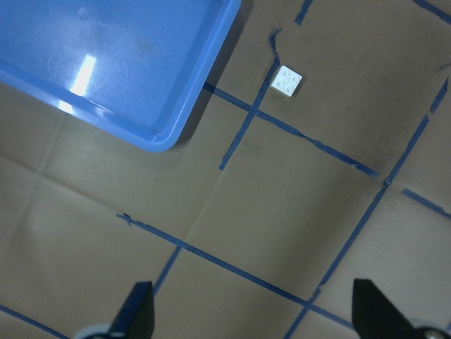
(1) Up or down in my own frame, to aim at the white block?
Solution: up
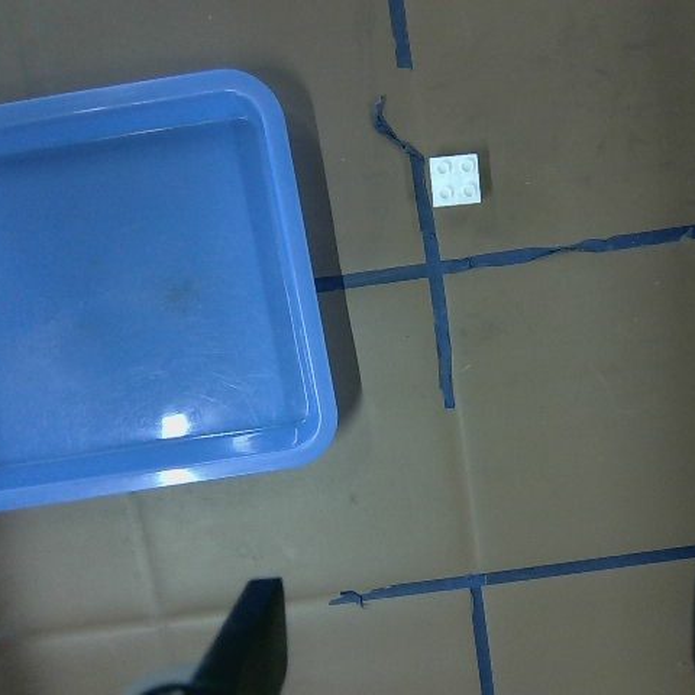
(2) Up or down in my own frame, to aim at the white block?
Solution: up
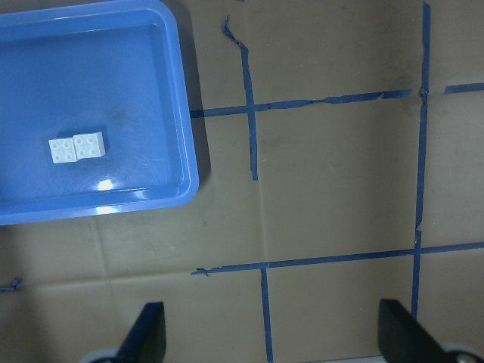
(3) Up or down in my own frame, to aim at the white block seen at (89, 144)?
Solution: up
